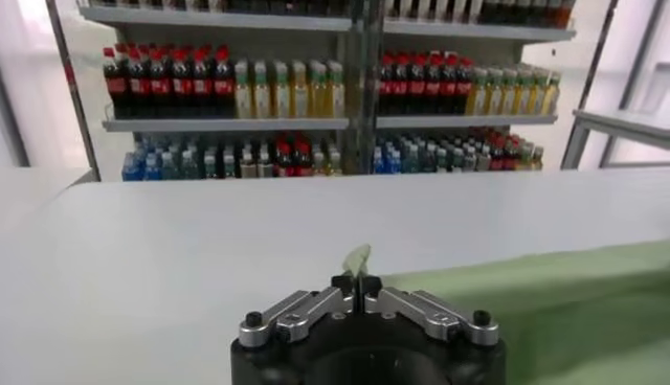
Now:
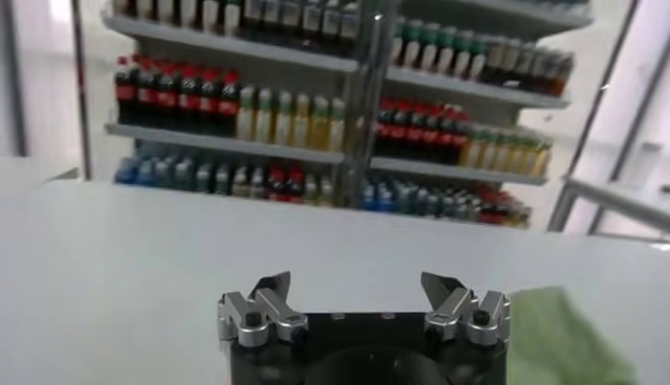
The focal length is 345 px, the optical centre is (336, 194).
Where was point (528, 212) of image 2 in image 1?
[539, 152]
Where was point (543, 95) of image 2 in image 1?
[548, 28]
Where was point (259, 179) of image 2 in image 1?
[266, 156]
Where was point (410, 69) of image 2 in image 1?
[407, 19]
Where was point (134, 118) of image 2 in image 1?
[131, 112]
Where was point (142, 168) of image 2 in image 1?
[148, 161]
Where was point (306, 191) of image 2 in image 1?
[315, 162]
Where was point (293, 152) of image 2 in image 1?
[296, 123]
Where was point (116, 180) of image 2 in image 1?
[124, 177]
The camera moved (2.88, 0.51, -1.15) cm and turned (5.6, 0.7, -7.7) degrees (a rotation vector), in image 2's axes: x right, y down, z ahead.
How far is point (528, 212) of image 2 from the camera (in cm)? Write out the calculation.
In image 1: (539, 152)
Lens distortion: small
Without the rotation = (539, 152) rotated by (-5.6, -0.7, 7.7) degrees = (534, 213)
Parallax in x = 534 - 528 = 6 px, too small to triangulate
Estimated depth ≈ 165.2 cm
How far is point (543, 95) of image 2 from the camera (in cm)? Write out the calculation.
In image 1: (548, 28)
Lens distortion: small
Without the rotation = (548, 28) rotated by (-5.6, -0.7, 7.7) degrees = (552, 97)
Parallax in x = 552 - 543 = 9 px, too small to triangulate
Estimated depth ≈ 150.7 cm
